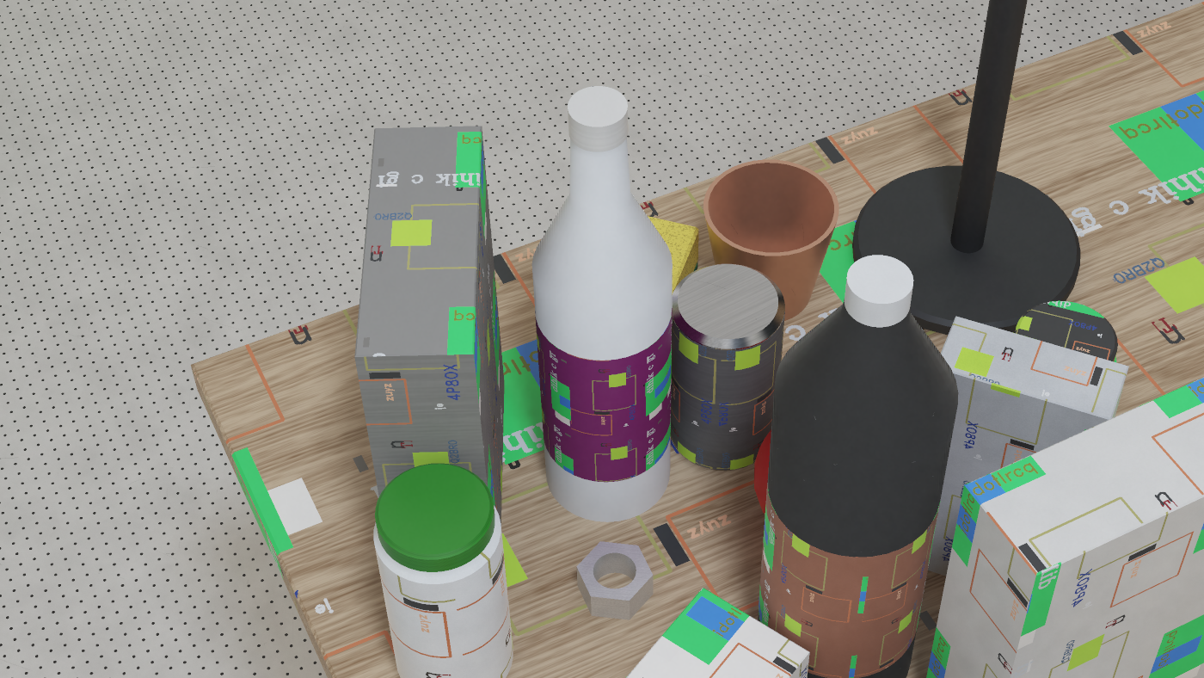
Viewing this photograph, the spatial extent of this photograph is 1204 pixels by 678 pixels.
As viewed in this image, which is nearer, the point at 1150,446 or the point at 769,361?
the point at 1150,446

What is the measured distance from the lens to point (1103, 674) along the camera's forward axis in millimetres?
1044

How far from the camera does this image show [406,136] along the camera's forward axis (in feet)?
3.606

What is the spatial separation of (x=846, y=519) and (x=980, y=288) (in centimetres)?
37.1

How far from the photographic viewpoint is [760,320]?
114.1cm

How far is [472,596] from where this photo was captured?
1.041 m

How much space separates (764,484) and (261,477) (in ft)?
1.021

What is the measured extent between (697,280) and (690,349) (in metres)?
0.044

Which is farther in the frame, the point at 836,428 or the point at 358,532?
the point at 358,532

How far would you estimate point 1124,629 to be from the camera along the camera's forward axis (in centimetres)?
101.5

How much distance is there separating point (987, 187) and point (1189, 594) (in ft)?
1.126

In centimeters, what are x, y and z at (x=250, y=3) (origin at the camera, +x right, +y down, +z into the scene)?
(-45.2, -43.2, 258.0)

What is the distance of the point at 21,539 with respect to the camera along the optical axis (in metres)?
2.035

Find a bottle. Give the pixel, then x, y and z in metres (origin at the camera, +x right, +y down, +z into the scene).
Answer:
(856, 479), at (0.120, 0.066, 0.947)

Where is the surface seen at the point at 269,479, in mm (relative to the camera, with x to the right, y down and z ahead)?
(-203, 86, 1227)

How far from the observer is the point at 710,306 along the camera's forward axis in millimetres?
1149

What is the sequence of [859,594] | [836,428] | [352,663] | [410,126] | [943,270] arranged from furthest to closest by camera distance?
[410,126] → [943,270] → [352,663] → [859,594] → [836,428]

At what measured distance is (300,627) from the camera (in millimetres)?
1959

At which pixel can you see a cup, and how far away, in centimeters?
[773,224], 131.9 centimeters
